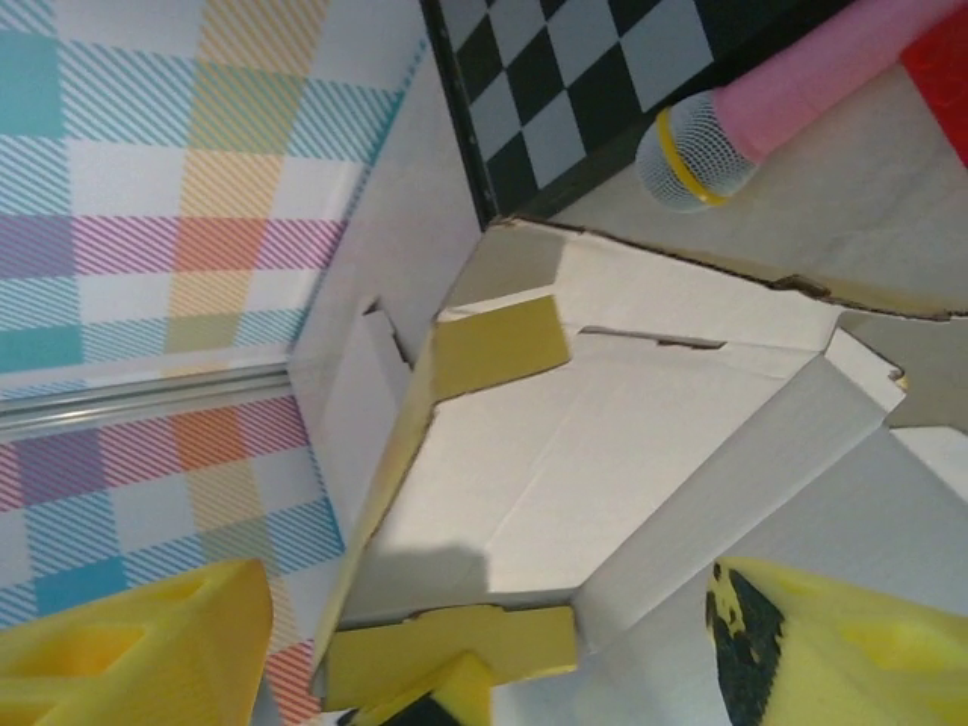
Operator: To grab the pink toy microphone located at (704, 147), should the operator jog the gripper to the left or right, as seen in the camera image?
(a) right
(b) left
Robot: (a)
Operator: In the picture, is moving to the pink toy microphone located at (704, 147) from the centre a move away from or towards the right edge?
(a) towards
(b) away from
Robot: (a)
